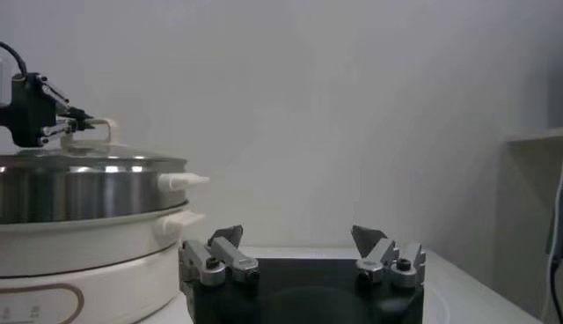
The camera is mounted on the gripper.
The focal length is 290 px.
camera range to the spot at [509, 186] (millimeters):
734
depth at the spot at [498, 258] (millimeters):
737
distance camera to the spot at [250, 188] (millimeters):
757
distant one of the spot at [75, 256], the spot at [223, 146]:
spot at [223, 146]
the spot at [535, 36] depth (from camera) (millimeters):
729
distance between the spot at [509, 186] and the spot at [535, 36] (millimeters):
386
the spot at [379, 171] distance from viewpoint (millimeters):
745
